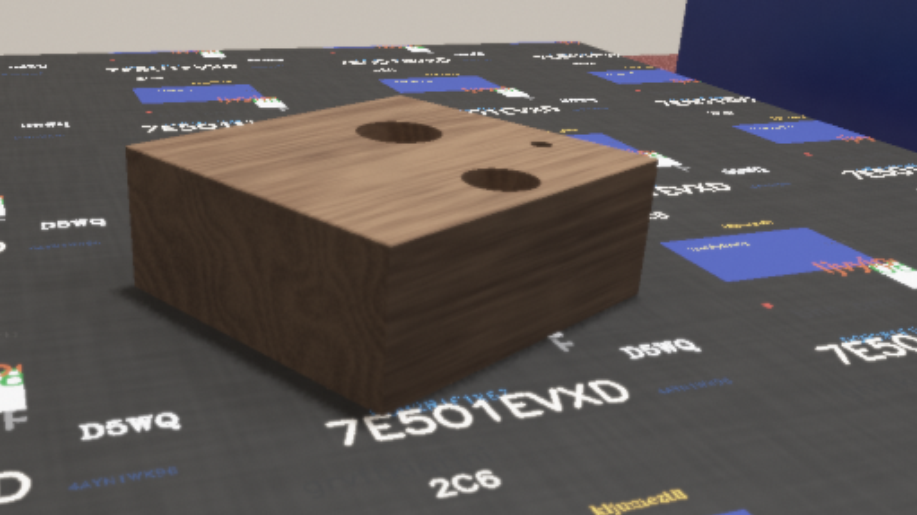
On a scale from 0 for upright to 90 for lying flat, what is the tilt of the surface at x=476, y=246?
roughly 0°

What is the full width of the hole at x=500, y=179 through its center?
roughly 2.7 cm

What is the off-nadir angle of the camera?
roughly 69°

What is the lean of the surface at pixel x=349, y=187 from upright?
roughly 90°

